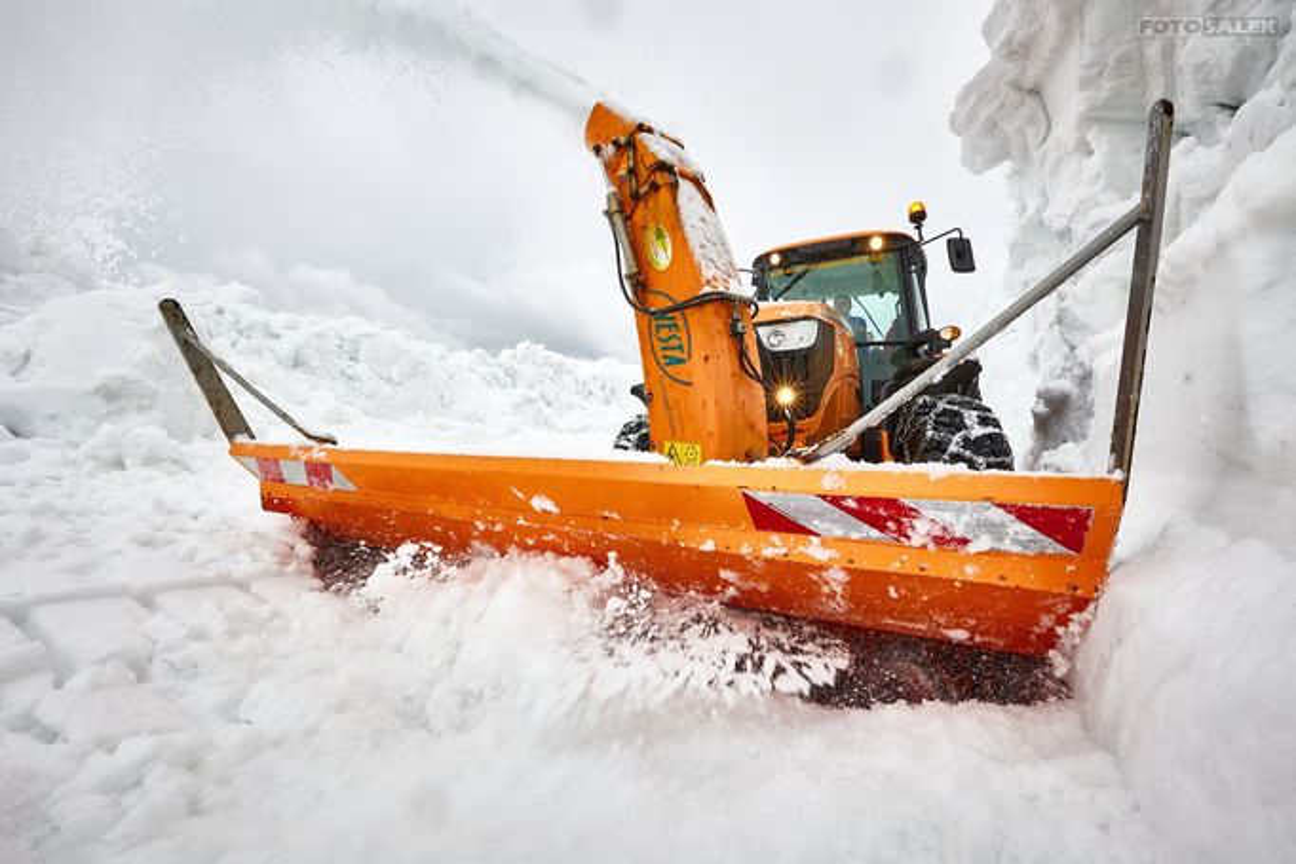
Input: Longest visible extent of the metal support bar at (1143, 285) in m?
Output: At its longest, the metal support bar at (1143, 285) measures roughly 0.92 m.
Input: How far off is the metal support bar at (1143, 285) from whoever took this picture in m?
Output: The metal support bar at (1143, 285) appears at a camera distance of 1.62 m.
